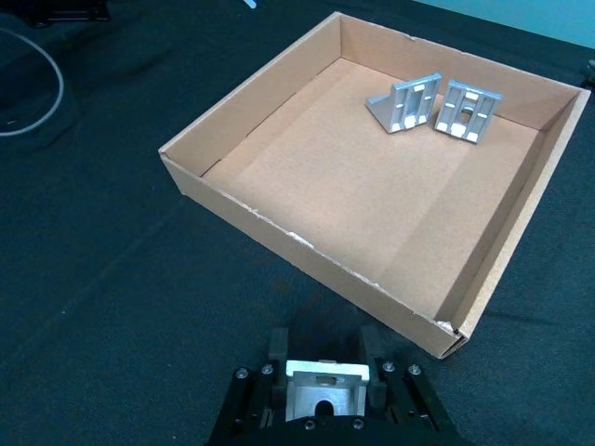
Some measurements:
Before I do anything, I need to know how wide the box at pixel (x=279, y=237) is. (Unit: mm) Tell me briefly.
The box at pixel (x=279, y=237) has a width of 200 mm.
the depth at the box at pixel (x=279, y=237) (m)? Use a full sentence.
In camera coordinates, the box at pixel (x=279, y=237) has a depth of 0.204 m.
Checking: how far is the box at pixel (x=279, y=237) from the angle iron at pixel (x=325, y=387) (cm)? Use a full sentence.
The distance separating the box at pixel (x=279, y=237) and the angle iron at pixel (x=325, y=387) is roughly 8.1 cm.
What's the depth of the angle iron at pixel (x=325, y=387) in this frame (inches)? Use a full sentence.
The range from the camera to the angle iron at pixel (x=325, y=387) is 6.2 in.
